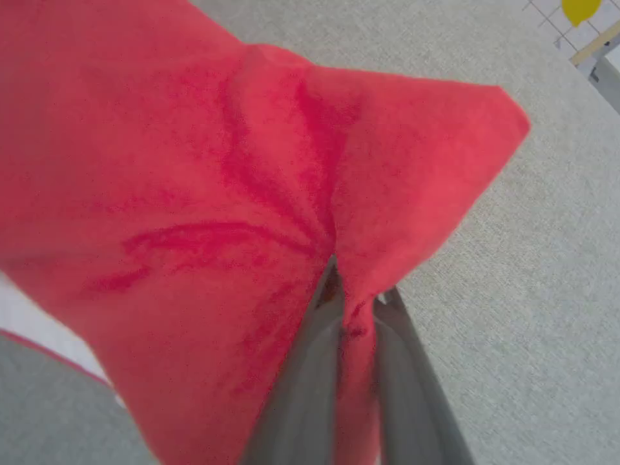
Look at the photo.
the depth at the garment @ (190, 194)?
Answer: Looks like 5.5 inches.
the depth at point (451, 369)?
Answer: Looks like 6.5 inches.
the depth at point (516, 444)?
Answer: Looks like 6.4 inches.
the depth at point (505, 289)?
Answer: Looks like 7.1 inches.
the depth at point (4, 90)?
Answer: Looks like 5.3 inches.
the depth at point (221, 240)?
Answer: Looks like 5.5 inches.
